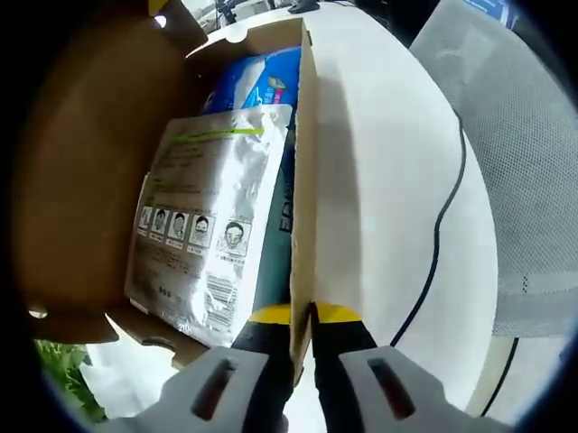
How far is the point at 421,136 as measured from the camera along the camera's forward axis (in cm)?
14.7

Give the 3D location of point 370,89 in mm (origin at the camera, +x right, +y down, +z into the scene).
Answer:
(81, -149, 171)

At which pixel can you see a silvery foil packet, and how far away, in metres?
(212, 216), 0.099 metres

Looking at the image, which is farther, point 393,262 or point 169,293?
point 393,262

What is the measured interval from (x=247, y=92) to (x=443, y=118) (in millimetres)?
206

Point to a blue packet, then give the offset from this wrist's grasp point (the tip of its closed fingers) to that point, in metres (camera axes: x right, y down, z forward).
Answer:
(262, 81), offset (-0.028, -0.163, -0.001)

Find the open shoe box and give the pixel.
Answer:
[81,180]

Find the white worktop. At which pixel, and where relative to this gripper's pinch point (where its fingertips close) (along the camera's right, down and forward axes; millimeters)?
(387, 162), offset (79, -100, 25)

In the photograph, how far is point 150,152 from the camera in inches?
4.95

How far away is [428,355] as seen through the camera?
0.102 m

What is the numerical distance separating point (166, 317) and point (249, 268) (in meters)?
0.075

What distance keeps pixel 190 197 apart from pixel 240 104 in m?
0.083

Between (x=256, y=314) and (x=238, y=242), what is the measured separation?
0.123 ft

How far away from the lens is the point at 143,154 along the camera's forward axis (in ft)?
0.388

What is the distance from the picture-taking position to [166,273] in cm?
9.6

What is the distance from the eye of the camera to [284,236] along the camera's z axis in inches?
4.27

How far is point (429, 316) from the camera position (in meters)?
0.113

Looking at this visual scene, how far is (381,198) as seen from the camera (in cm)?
14.3

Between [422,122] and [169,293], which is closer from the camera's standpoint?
[169,293]

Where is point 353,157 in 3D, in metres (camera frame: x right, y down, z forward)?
(0.047, -0.054, 0.156)

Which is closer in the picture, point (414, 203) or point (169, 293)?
point (169, 293)
